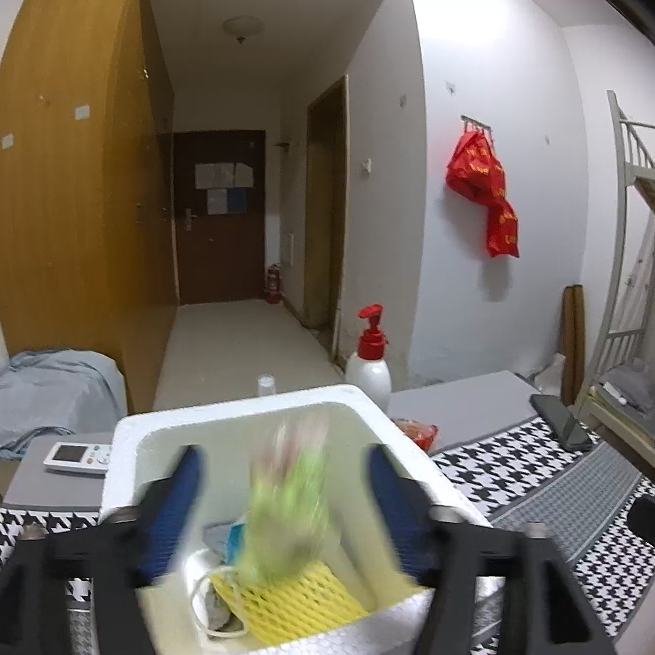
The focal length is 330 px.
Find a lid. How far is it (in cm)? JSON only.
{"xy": [370, 346], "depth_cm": 31.3}
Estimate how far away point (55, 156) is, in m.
0.823
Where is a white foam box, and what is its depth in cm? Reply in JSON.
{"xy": [147, 459], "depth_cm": 18.0}
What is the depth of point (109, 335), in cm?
120.0
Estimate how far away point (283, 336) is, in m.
2.835
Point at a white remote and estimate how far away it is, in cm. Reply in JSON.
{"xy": [82, 459], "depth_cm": 35.0}
